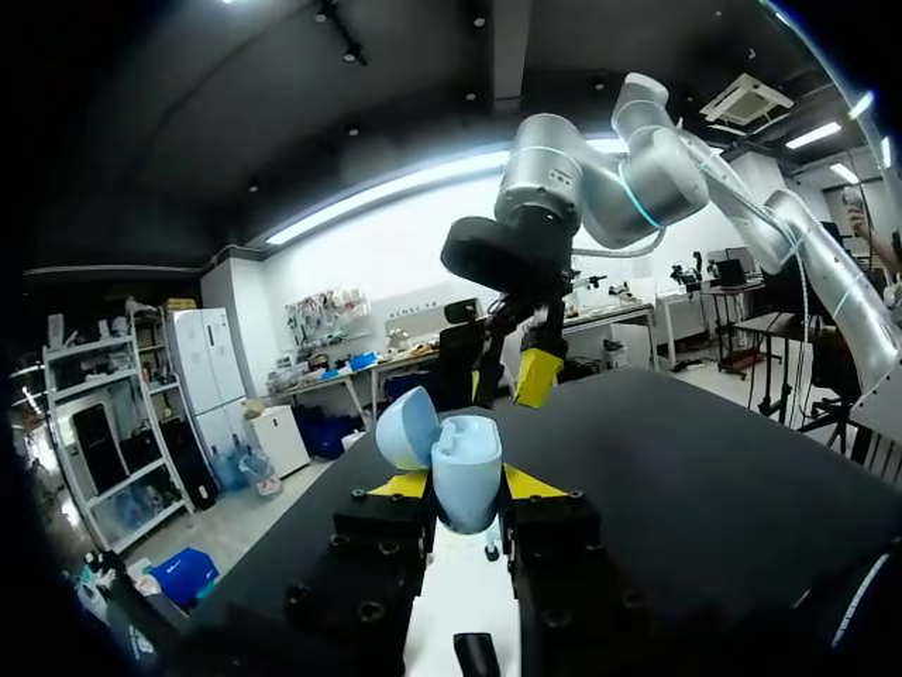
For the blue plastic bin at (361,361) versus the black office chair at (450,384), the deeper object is the blue plastic bin.
